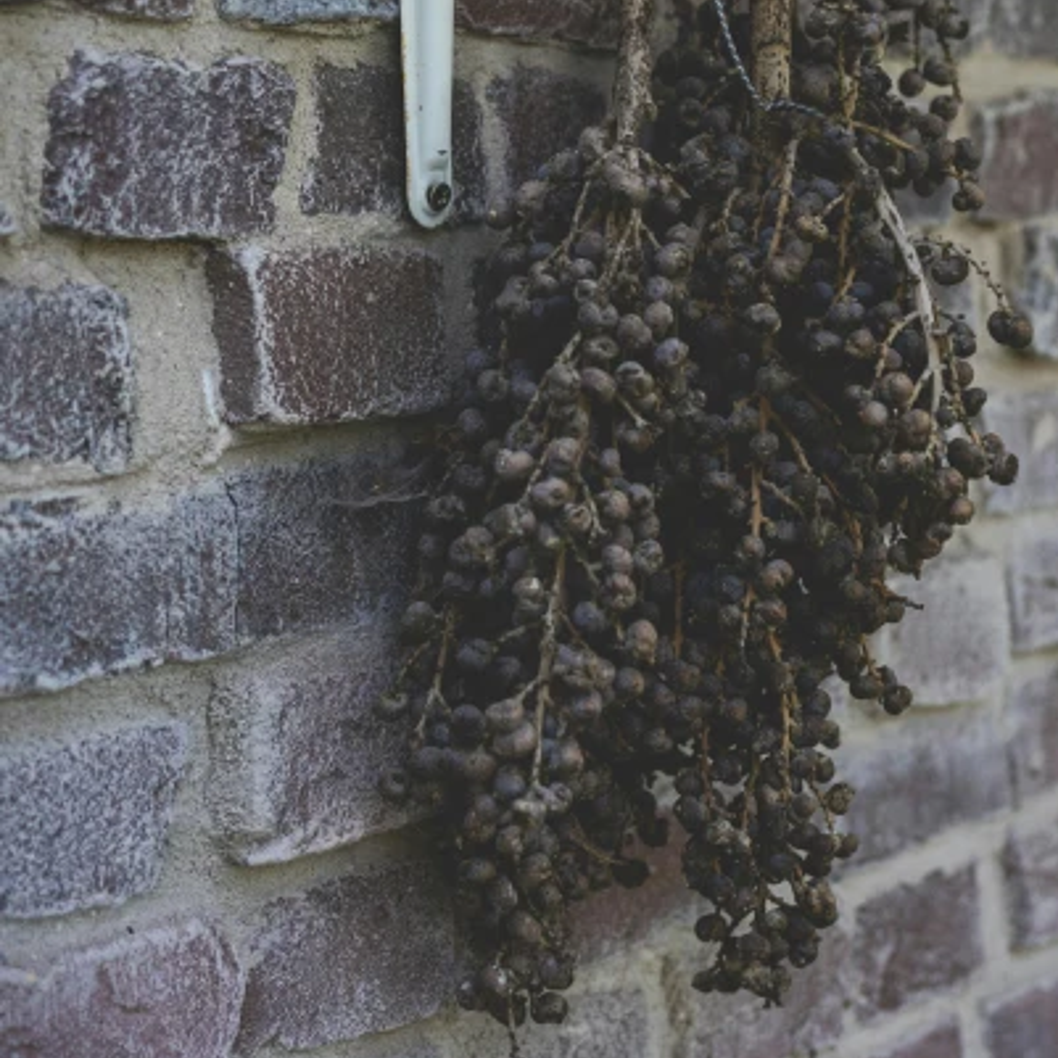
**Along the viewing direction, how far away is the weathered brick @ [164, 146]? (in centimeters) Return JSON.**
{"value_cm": 131.3}

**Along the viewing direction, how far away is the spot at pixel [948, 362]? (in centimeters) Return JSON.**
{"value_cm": 132.0}

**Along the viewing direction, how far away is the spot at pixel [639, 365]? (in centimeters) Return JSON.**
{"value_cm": 127.4}

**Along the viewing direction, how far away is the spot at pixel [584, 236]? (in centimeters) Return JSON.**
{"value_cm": 130.2}

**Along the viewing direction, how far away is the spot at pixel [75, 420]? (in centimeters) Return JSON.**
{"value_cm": 128.8}

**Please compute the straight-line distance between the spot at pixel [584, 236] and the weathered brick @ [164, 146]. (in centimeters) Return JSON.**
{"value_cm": 18.3}

